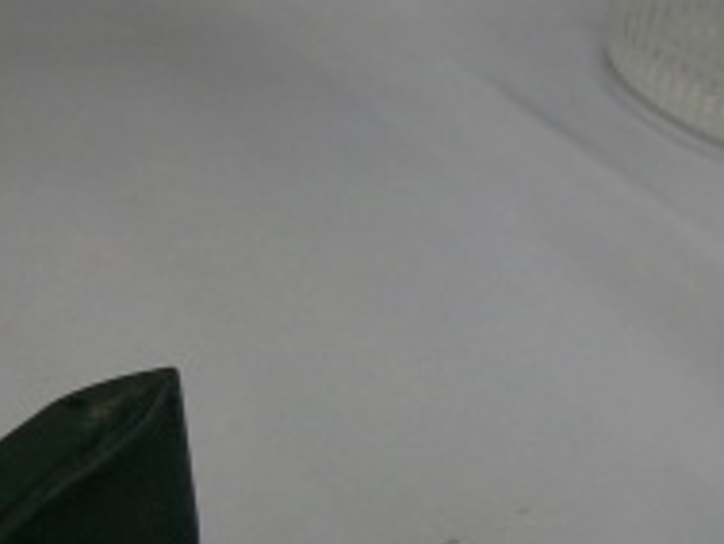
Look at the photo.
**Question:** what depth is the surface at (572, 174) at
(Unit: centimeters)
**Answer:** ~28.0 centimeters

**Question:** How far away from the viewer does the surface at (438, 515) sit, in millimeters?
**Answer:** ~176 millimeters

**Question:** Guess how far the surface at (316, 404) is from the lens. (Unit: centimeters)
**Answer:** ~20.1 centimeters

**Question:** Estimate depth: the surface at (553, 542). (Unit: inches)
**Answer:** ~6.7 inches

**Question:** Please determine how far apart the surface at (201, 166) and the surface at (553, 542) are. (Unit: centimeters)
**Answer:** ~16.9 centimeters

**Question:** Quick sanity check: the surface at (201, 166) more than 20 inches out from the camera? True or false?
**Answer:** False

